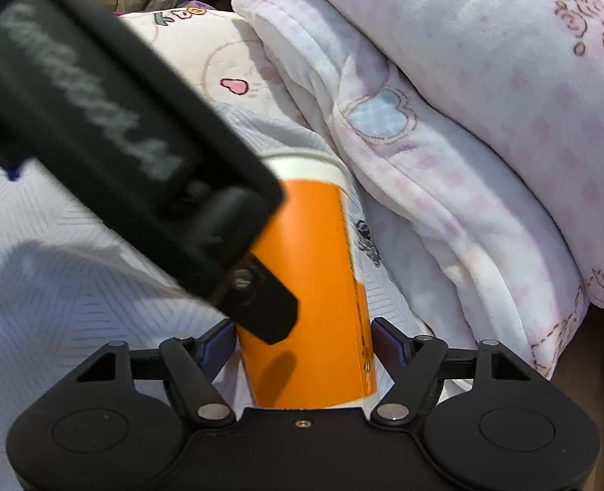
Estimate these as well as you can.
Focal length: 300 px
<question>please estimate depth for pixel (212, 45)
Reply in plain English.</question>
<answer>The camera depth at pixel (212, 45) is 35.7 centimetres.</answer>
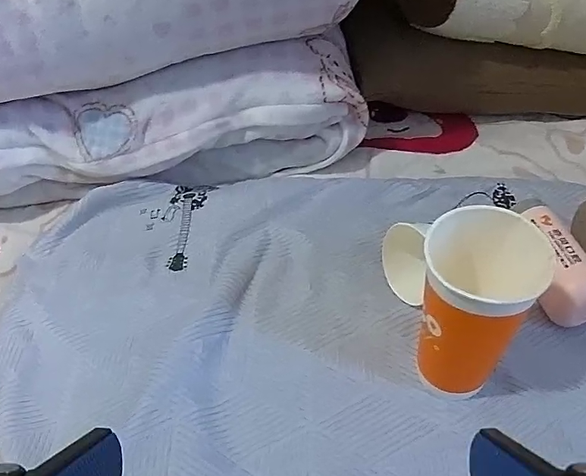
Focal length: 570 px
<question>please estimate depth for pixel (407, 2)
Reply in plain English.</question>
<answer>The camera depth at pixel (407, 2) is 63.2 centimetres.</answer>
